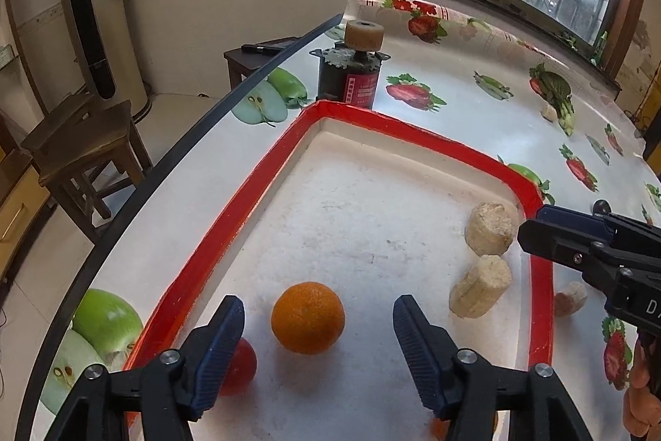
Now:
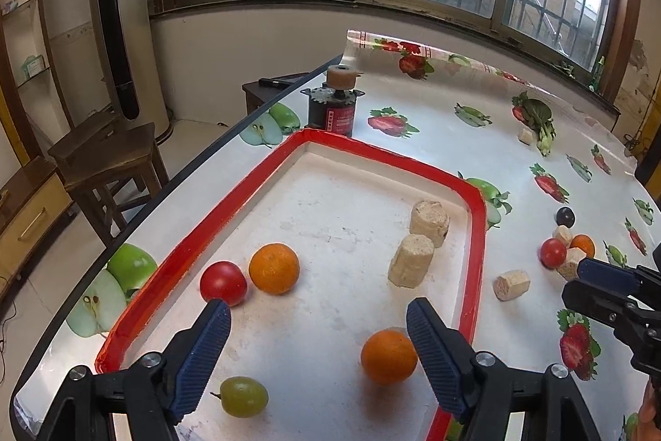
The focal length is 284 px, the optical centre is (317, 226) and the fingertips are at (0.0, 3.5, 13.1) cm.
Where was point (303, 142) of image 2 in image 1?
[319, 118]
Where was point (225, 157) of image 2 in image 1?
[217, 141]
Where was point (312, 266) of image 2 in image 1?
[356, 302]
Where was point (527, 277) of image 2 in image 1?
[584, 291]
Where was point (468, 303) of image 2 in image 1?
[540, 335]
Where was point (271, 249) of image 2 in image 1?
[302, 294]
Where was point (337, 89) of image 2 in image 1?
[358, 51]
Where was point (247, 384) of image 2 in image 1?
out of view
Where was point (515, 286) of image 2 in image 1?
[577, 304]
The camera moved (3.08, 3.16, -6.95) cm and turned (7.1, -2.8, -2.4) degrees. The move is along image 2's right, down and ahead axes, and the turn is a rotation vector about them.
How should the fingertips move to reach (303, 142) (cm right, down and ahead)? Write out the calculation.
Match in image 1: (319, 118)
Lens distortion: small
Without the rotation = (319, 118) rotated by (-7.1, 2.8, 2.4) degrees = (336, 157)
Shift in x = 336 − 303 = 33 px
Pixels from centre = 336 − 317 = 19 px
Depth = (focal length × move right − pixels from centre × move ahead) / shift = (284 × 3.08 − 19 × (-6.95)) / 33 = (874.72 − (-132.05)) / 33 = 1006.77 / 33 = 30.5 cm
Right of the camera ≈ -1.6 cm
Down from the camera ≈ -9.4 cm
Offset = (right, down, depth) − fingertips = (-1.6, -9.4, 30.5) − (0.0, 3.5, 13.1) = (-1.6, -12.9, 17.4) cm
Between the fingers? no
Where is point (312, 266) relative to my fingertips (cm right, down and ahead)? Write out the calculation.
Match in image 1: (356, 302)
Lens distortion: small
Without the rotation = (356, 302) rotated by (-7.1, 2.8, 2.4) degrees = (368, 344)
Shift in y = 344 − 266 = 78 px
Pixels from centre = 344 − 226 = 118 px
Depth = (focal length × move down − pixels from centre × move ahead) / shift = (284 × 3.16 − 118 × (-6.95)) / 78 = (897.44 − (-820.1)) / 78 = 1717.54 / 78 = 22.0 cm
Right of the camera = (x − centre x) × depth / focal length = (312 − 317) × 22.0 / 284 = -0.4 cm
Down from the camera = (y − centre y) × depth / focal length = (266 − 226) × 22.0 / 284 = 3.1 cm
Offset = (right, down, depth) − fingertips = (-0.4, 3.1, 22.0) − (0.0, 3.5, 13.1) = (-0.4, -0.4, 8.9) cm
Between the fingers? no
